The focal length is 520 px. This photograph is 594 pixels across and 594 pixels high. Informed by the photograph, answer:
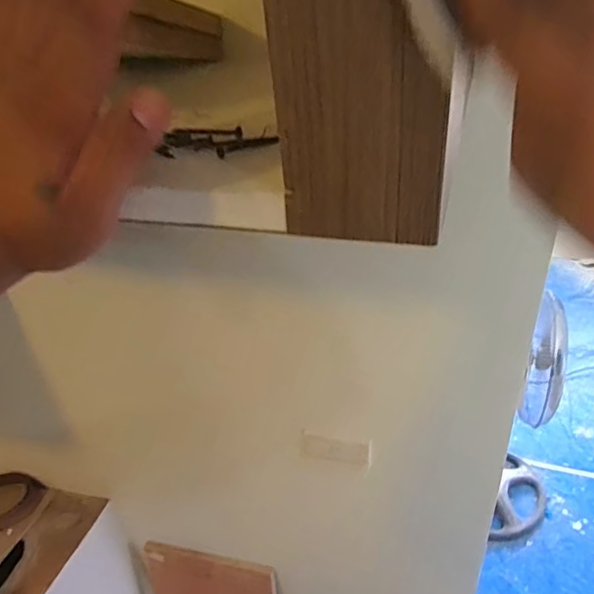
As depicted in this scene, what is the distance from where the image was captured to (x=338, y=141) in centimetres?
23.2

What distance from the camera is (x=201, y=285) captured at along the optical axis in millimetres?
1131

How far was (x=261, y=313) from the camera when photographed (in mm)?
1154

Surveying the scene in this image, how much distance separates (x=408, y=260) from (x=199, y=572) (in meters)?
0.93

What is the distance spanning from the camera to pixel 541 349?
5.625 ft

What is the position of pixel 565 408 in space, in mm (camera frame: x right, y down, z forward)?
(1317, 545, 2400)

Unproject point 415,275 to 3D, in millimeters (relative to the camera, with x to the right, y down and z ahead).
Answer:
(245, -42, 1065)

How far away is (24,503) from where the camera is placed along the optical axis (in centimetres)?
123.7

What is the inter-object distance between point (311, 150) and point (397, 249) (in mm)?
865

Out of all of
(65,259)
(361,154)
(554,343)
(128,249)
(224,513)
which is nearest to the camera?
(361,154)

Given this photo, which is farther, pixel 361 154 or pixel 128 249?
pixel 128 249

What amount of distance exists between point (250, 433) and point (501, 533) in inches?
49.18

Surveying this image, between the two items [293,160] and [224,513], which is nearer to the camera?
[293,160]

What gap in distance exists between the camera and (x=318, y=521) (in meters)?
1.25

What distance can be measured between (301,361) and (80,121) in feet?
3.17

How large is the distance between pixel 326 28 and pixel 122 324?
103.5 centimetres

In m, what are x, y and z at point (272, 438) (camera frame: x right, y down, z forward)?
(-0.057, 0.342, 1.233)

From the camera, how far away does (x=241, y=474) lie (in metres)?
1.27

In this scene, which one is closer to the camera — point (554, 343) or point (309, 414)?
point (309, 414)

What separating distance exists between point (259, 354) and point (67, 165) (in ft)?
3.19

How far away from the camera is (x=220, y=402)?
1.24 meters

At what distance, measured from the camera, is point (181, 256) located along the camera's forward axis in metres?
1.09

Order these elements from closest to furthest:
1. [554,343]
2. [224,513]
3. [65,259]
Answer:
[65,259], [224,513], [554,343]
